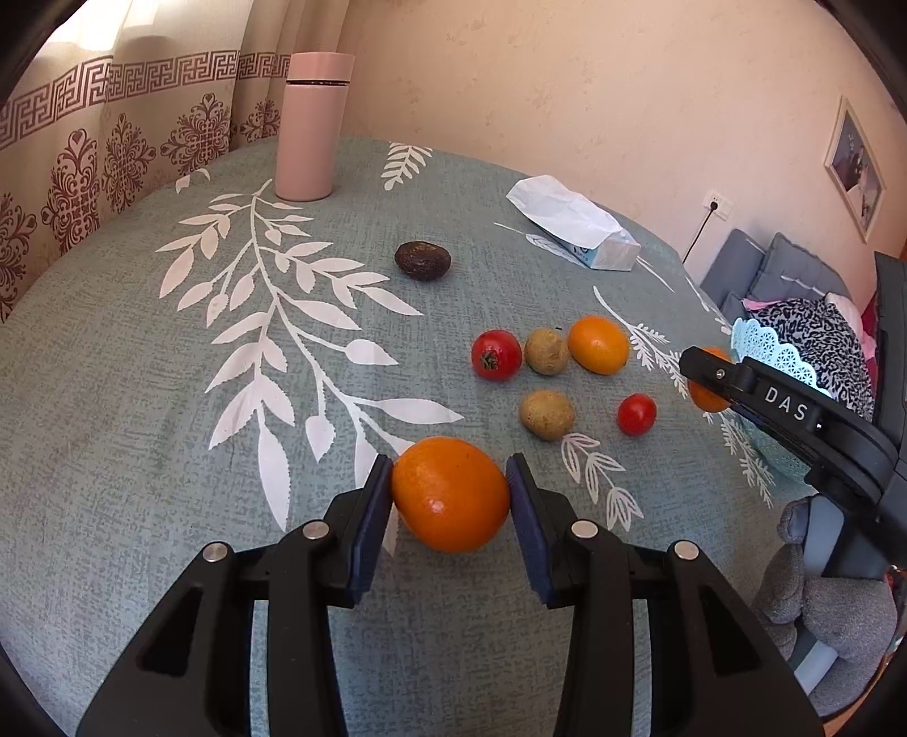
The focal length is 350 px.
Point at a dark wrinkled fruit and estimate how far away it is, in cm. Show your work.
Pixel: (426, 262)
Endpoints: (396, 252), (448, 269)
Span in the image = sqrt((448 - 396)^2 + (269 - 252)^2) = 55 px
Physical span: about 3.9 cm
Distance from the camera = focal length * physical span / span in the image = 350 * 3.9 / 55 = 24.8 cm
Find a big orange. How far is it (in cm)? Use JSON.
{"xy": [452, 495], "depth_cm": 10.0}
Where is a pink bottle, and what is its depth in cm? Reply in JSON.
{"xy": [304, 113], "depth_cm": 23.8}
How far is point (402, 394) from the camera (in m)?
0.175
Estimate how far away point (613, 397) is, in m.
0.219
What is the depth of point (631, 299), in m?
0.334
